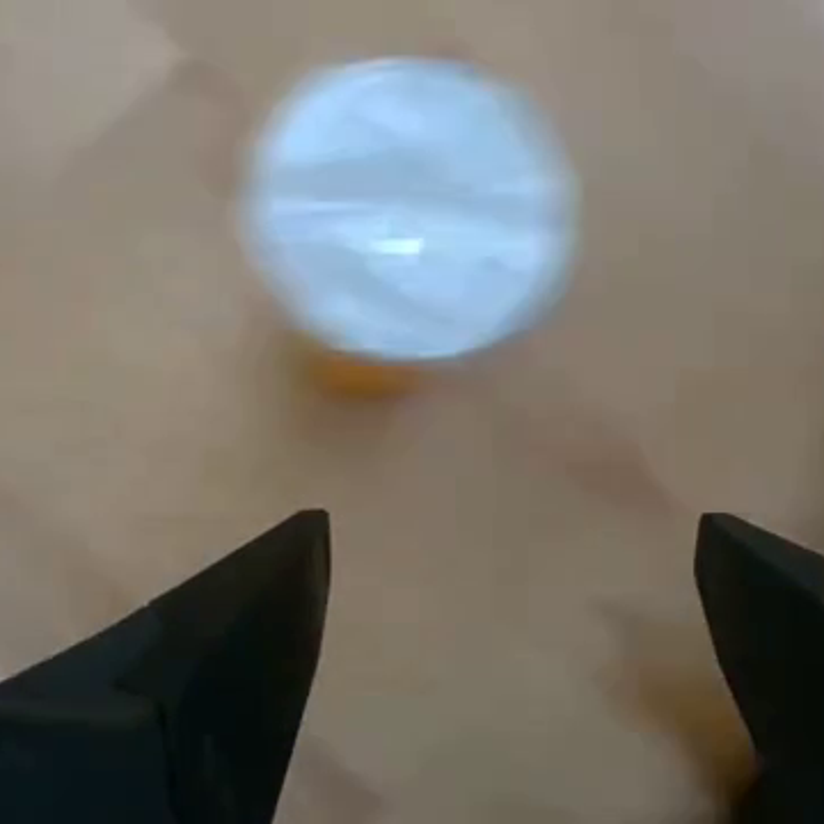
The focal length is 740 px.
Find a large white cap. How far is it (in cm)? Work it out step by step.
Position in the image: (413, 193)
Opposite edges: (410, 60), (410, 360)
Span in pixels = 360 - 60 = 300 px
Actual span ≈ 4.3 cm
Depth = focal length · actual span / span in pixels = 740 · 4.3 / 300 = 10.6 cm
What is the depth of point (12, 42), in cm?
15.2
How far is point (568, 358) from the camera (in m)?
0.173
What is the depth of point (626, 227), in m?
0.180
